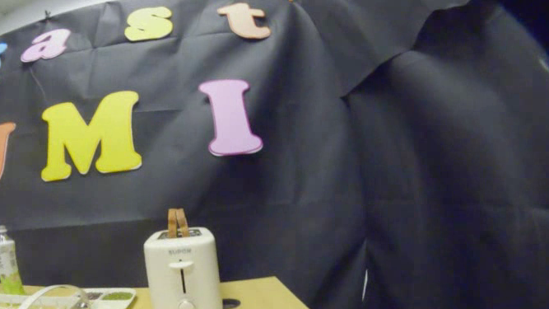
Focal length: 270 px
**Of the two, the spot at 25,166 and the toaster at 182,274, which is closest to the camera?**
The toaster at 182,274

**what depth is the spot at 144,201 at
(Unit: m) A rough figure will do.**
Approx. 0.67 m

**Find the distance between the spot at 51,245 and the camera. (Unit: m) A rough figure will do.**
Approx. 0.53 m

